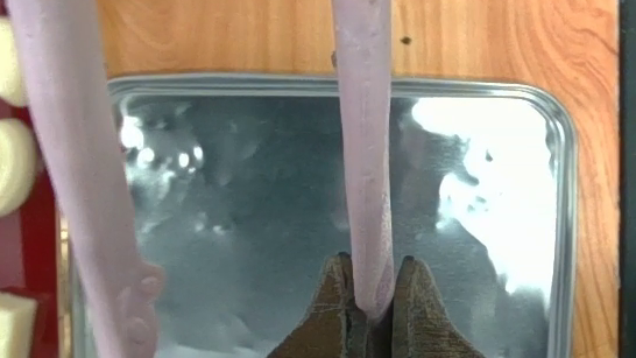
How far away does the spot at pixel (445, 79) sit from the point where this was shot?
[A] 27 cm [B] 15 cm
A
What's the distance from my viewpoint to the spot at pixel (190, 323)?
[A] 14 cm [B] 30 cm
B
Depth estimate for the spot at pixel (344, 2), please.
[A] 10 cm [B] 15 cm [C] 21 cm [D] 7 cm
D
Checking: how far is the spot at pixel (244, 81) from my camera right now?
[A] 18 cm [B] 45 cm [C] 11 cm [D] 29 cm
D
Please report the distance between the lens and the spot at pixel (503, 250).
[A] 28 cm [B] 3 cm [C] 13 cm [D] 6 cm
A
camera to the spot at pixel (584, 127) distance pls
[A] 57 cm [B] 27 cm [C] 13 cm [D] 6 cm
B
Give the depth of the spot at pixel (324, 212) relative to the camera.
[A] 15 cm [B] 100 cm [C] 54 cm [D] 29 cm
D
